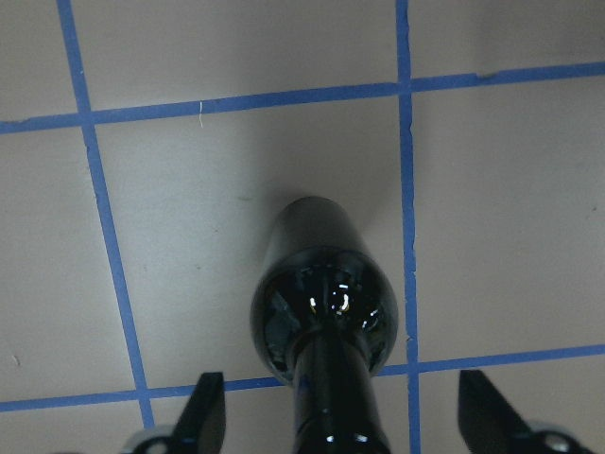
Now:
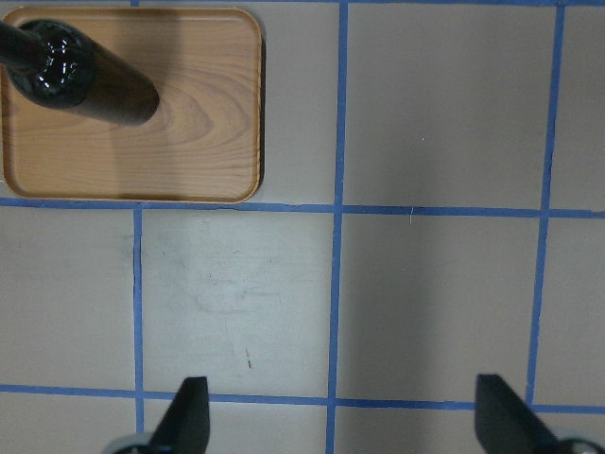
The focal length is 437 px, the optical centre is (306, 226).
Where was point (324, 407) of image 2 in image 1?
[134, 402]
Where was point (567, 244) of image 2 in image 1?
[444, 131]
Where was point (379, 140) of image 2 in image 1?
out of view
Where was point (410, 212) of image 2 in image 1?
[199, 110]
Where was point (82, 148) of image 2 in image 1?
out of view
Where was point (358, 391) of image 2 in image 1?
[177, 376]
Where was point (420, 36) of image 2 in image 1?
out of view
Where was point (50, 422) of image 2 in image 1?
out of view
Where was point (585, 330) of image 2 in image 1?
[482, 255]
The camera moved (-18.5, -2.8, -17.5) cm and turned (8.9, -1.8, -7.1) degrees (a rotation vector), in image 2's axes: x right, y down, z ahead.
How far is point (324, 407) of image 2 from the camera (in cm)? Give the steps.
Match in image 1: (134, 402)
Lens distortion: small
Corrected for the turn = (134, 402) rotated by (-8.9, 1.8, 7.1) degrees = (112, 460)
Disparity in x = 112 - 324 = -212 px
Pixels from centre = 112 - 306 = -194 px
Depth = (focal length * move right - pixels from centre * move ahead) / disparity = (437 * (-18.5) - (-194) * (-17.5)) / (-212) = (-8084.5 - 3395) / (-212) = -11479.5 / (-212) = 54.1 cm
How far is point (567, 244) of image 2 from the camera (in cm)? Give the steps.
Match in image 1: (444, 131)
Lens distortion: small
Corrected for the turn = (444, 131) rotated by (-8.9, 1.8, 7.1) degrees = (463, 218)
Disparity in x = 463 - 567 = -104 px
Pixels from centre = 463 - 306 = 157 px
Depth = (focal length * move right - pixels from centre * move ahead) / disparity = (437 * (-18.5) - 157 * (-17.5)) / (-104) = (-8084.5 - (-2747.5)) / (-104) = -5337 / (-104) = 51.3 cm
